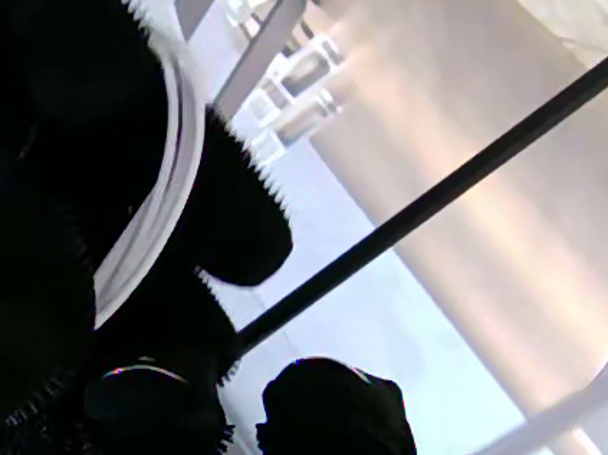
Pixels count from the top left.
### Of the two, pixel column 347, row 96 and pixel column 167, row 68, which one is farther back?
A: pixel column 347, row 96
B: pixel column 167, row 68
A

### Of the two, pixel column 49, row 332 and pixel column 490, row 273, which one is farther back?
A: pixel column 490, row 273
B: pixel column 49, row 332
A

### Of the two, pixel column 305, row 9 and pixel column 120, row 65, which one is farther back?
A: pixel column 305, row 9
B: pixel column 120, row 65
A

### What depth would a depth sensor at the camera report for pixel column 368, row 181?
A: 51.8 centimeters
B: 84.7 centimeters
A

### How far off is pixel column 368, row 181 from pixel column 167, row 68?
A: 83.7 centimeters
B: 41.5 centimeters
B

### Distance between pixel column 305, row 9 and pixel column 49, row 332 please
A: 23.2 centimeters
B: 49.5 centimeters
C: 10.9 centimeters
B

